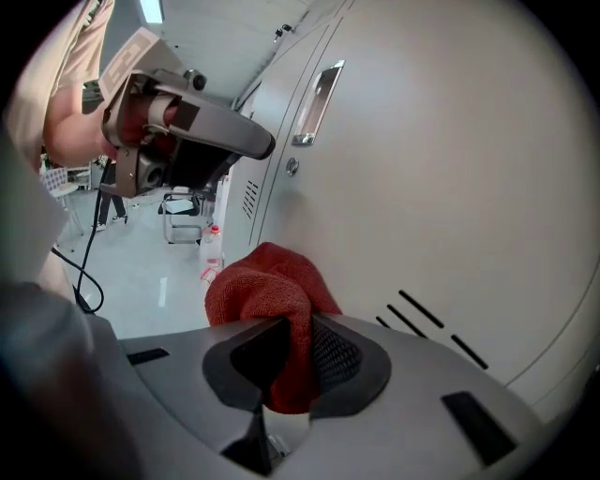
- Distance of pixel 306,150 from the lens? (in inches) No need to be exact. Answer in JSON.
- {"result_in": 5}
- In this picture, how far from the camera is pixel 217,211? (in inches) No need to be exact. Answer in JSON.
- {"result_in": 54}
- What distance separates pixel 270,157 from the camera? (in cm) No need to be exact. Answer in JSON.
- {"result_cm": 19}
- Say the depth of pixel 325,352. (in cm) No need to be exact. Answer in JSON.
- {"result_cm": 8}
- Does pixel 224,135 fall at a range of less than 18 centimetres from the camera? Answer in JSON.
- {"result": true}
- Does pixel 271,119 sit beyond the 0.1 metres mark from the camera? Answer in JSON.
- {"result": true}
